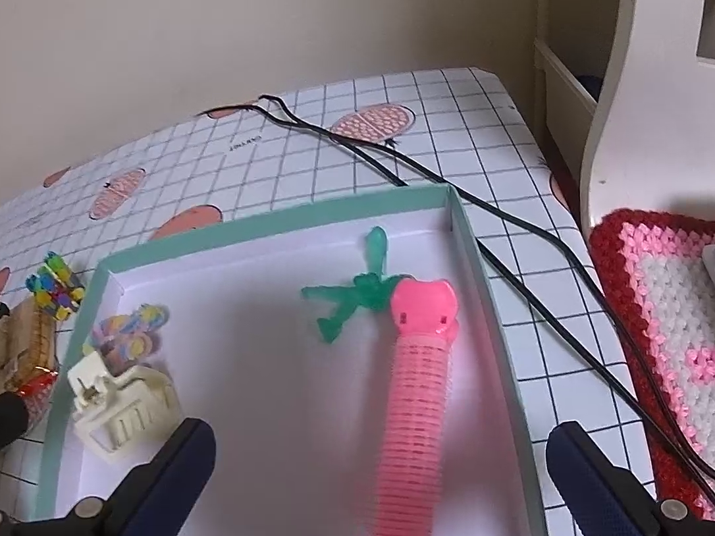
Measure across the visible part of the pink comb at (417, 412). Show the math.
Real size ≈ 2.0 cm
Edge pixels: (387, 410), (442, 415)
Apparent size = √((442 − 387)² + (415 − 410)²) = 55 px
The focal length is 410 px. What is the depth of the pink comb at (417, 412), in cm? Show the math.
Depth = focal length × real size / apparent size = 410 × 2.0 / 55 = 14.9 cm
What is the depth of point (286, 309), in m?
0.207
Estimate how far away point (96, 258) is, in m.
0.275
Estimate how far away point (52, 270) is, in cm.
21.8
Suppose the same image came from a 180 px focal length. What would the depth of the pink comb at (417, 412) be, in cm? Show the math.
Depth = focal length × real size / apparent size = 180 × 2.0 / 55 = 6.5 cm
